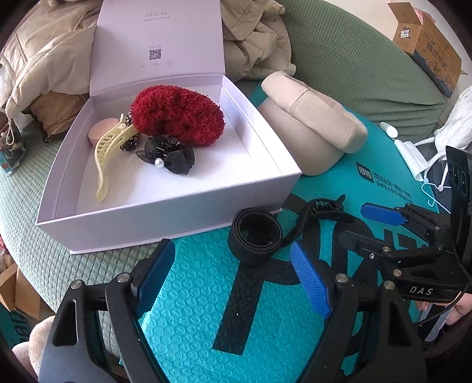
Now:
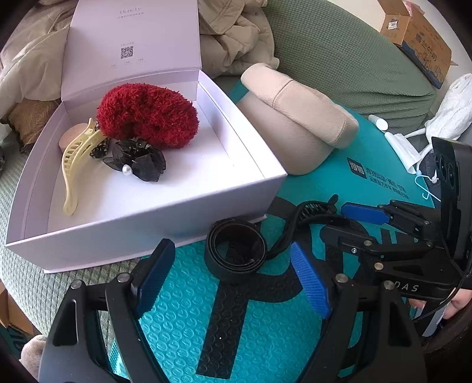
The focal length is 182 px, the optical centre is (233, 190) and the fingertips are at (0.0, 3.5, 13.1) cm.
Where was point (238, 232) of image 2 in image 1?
[258, 220]
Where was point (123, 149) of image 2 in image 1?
[156, 144]
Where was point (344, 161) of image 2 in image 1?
[353, 165]
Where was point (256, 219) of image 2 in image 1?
[273, 211]
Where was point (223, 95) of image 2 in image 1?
[245, 100]
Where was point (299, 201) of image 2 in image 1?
[310, 198]
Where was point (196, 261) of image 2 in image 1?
[220, 244]
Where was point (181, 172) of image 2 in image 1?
[208, 167]
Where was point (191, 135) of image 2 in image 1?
[218, 135]
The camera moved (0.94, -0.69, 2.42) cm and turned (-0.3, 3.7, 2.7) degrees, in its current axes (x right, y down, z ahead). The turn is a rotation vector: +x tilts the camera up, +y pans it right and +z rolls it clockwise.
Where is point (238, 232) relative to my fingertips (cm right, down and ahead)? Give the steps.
In image 1: (258, 220)
Lens distortion: small
Without the rotation = (258, 220) rotated by (0.3, -3.7, -2.7) degrees = (247, 218)
Parallax in y = 218 − 232 = -14 px
Pixels from centre = 218 − 190 = 28 px
Depth = (focal length × move down − pixels from centre × move ahead) ÷ parallax = (182 × (-0.69) − 28 × 2.42) ÷ (-14) = (-125.58 − 67.76) ÷ (-14) = -193.34 ÷ (-14) = 13.8 cm
Right of the camera = (x − centre x) × depth ÷ focal length = (238 − 233) × 13.8 ÷ 182 = 0.4 cm
Down from the camera = (y − centre y) × depth ÷ focal length = (232 − 190) × 13.8 ÷ 182 = 3.2 cm
From the fingertips = (right, down, depth) − fingertips = (0.4, 3.2, 13.8) − (0.0, 3.5, 13.1) = (0.4, -0.3, 0.7) cm
Would the fingertips close on that exact spot? maybe
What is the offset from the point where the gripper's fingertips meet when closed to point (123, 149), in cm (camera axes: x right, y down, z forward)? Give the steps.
In image 1: (156, 144)
Lens distortion: too large to triangulate
Estimated depth ≈ 14.7 cm
Right of the camera ≈ -10.4 cm
Down from the camera ≈ -3.8 cm
From the fingertips = (right, down, depth) − fingertips = (-10.4, -3.8, 14.7) − (0.0, 3.5, 13.1) = (-10.4, -7.3, 1.6) cm
Would the fingertips close on that exact spot? no
